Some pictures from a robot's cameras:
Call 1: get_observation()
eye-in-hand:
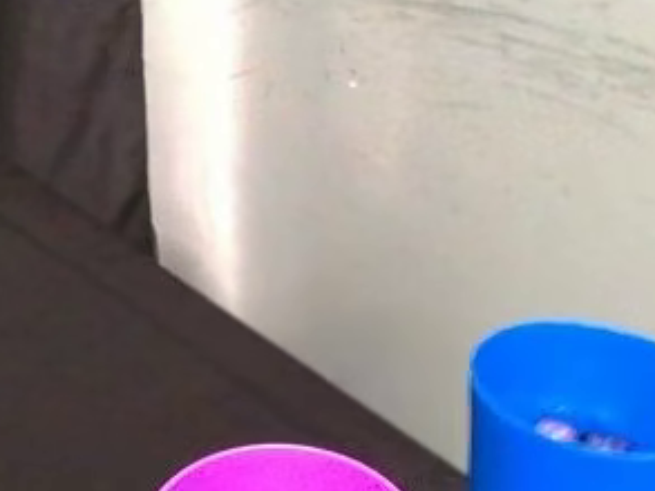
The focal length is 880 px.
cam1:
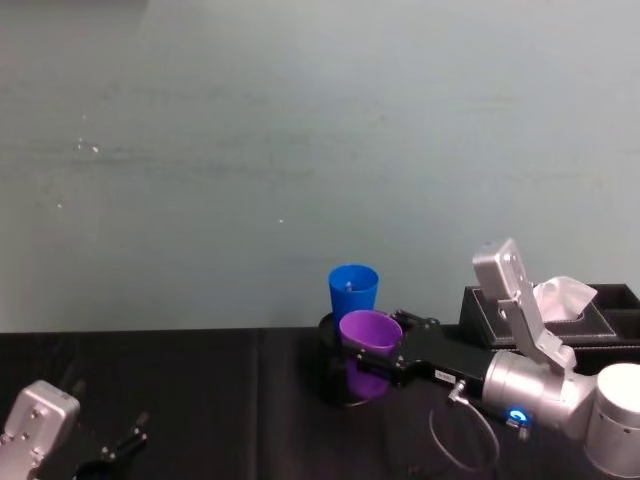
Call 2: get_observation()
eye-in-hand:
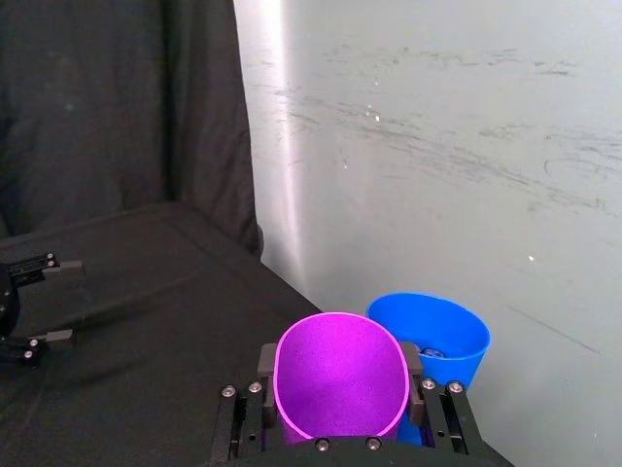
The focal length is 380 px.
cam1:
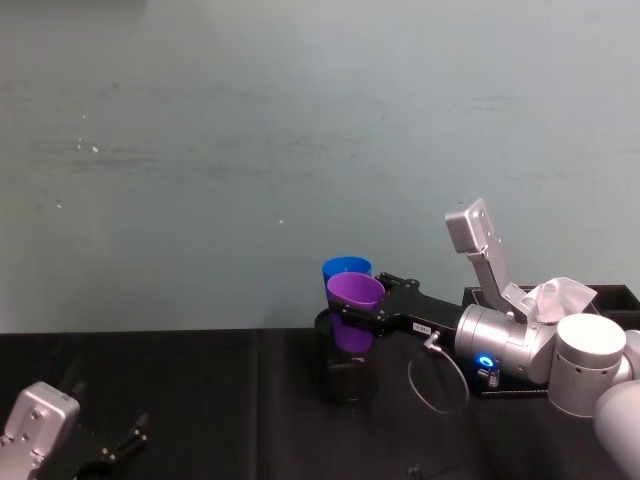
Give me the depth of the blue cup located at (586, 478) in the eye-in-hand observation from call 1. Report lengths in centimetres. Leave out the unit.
21.2
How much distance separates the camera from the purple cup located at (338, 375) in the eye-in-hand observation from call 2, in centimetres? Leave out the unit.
17.3
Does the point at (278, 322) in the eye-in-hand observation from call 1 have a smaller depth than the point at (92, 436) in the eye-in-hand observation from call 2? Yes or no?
No.
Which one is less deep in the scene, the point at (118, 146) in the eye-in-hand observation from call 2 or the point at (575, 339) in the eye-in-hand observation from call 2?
point at (575, 339) in the eye-in-hand observation from call 2
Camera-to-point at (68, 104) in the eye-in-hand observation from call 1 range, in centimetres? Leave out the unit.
87.8
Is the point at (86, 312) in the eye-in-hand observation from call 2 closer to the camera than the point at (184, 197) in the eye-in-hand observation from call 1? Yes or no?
Yes.
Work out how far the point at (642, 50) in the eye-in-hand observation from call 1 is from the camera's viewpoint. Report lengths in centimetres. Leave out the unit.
62.8
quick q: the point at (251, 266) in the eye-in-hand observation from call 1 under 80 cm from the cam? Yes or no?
No.
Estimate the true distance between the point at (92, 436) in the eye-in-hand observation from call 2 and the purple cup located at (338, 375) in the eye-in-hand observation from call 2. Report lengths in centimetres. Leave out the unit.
28.9
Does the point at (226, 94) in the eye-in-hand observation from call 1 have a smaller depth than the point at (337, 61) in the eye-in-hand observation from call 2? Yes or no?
No.
